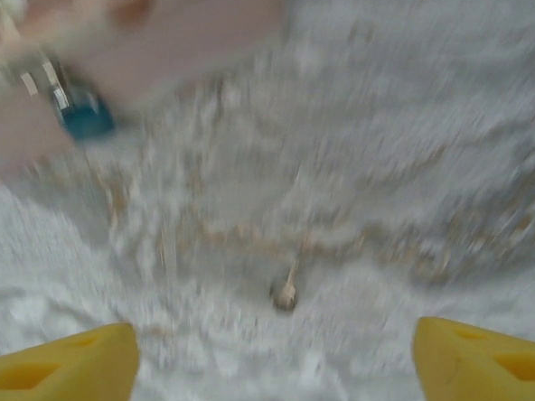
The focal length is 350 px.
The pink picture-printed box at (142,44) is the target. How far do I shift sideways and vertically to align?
6.2cm left, 6.9cm up
